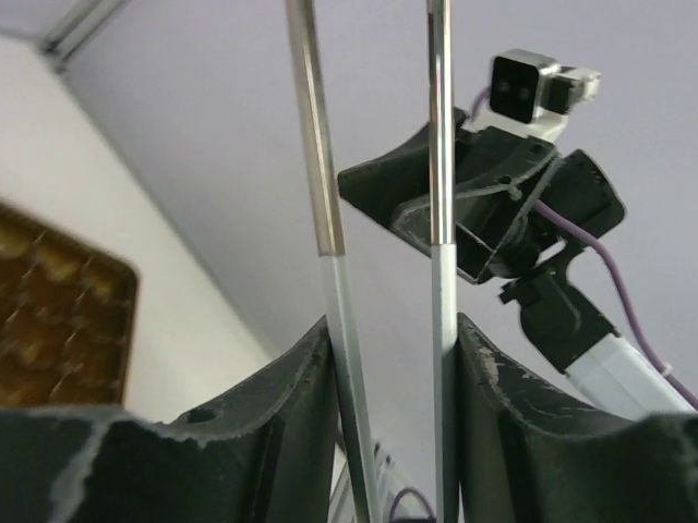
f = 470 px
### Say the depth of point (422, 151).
Roughly 12.1in from the viewpoint.

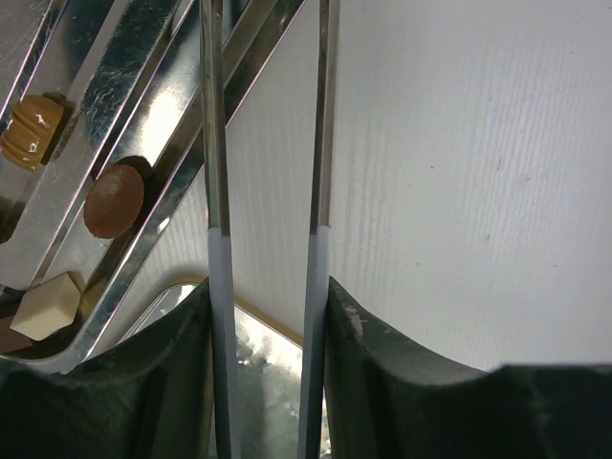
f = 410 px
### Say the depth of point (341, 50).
Roughly 7.7in from the viewpoint.

